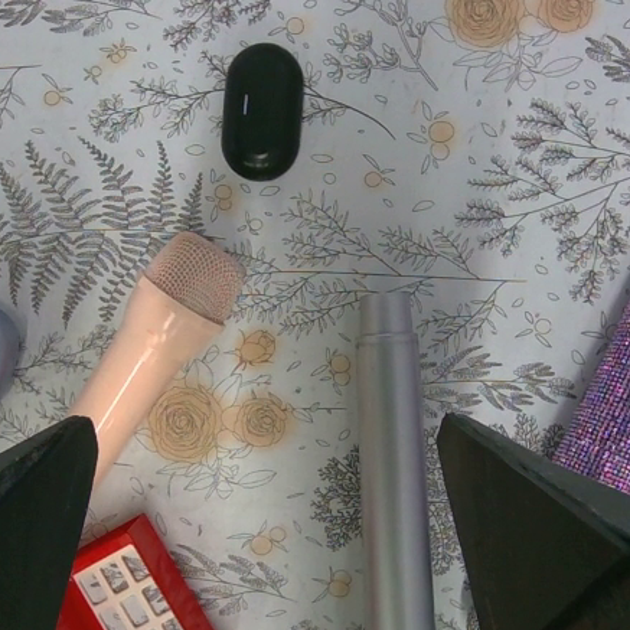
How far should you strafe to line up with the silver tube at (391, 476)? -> right by 5.9 cm
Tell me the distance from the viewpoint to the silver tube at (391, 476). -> 29.8 cm
